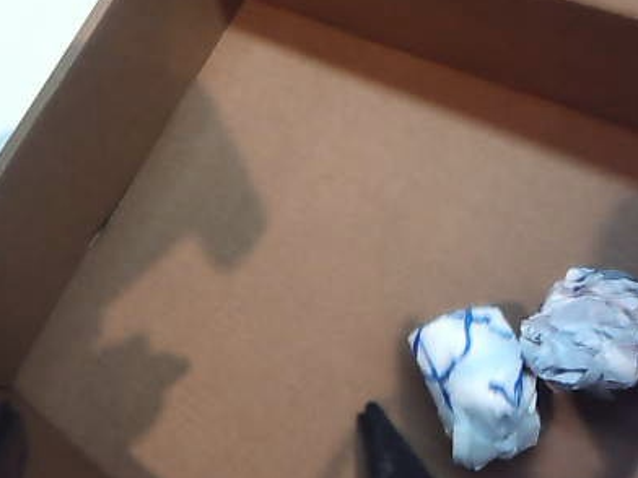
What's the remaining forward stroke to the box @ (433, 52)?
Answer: 6.9 inches.
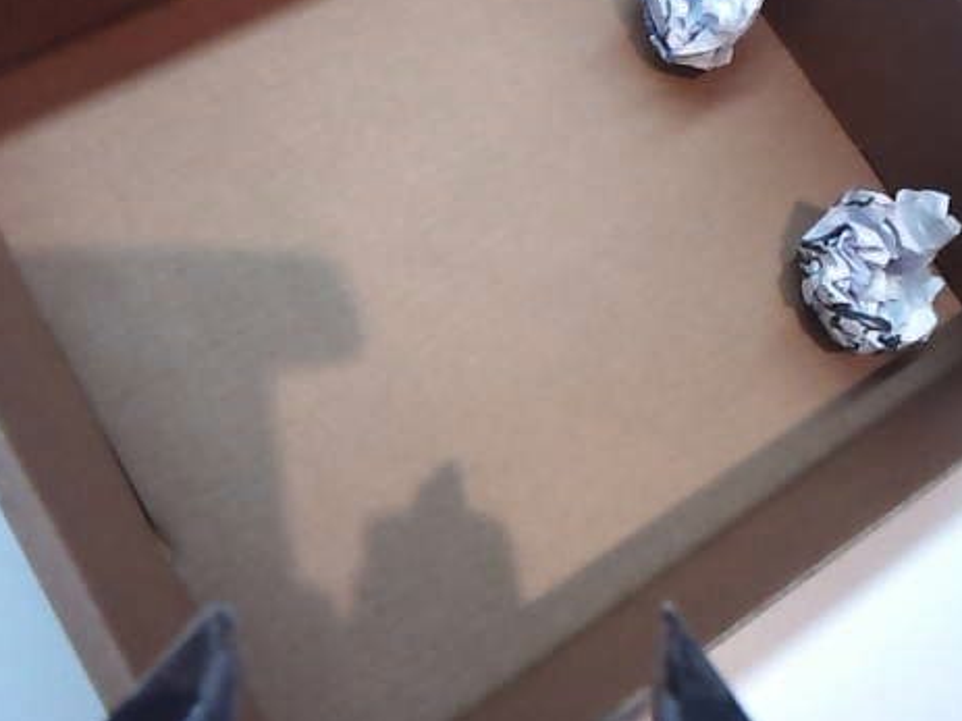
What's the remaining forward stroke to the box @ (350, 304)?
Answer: 5.1 inches.
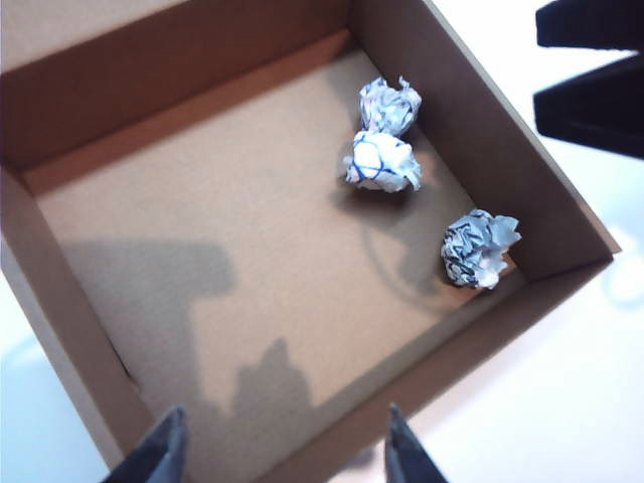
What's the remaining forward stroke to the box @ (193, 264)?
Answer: 5.0 inches.
